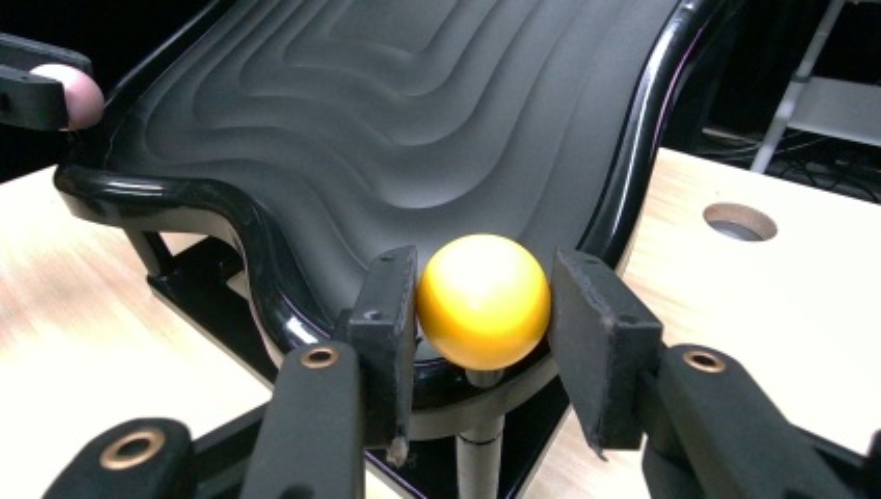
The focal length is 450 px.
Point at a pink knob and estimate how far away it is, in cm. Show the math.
Location: (79, 96)
Edges: (58, 65), (90, 125)
Apparent size = sqrt((90 - 58)^2 + (125 - 65)^2) = 68 px
Real size ≈ 3.2 cm
Distance from the camera = focal length * real size / apparent size = 450 * 3.2 / 68 = 21.2 cm
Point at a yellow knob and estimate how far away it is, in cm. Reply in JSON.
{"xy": [483, 302], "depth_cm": 8.6}
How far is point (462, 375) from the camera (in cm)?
9.9
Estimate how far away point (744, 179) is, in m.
0.384
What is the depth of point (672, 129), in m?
1.428
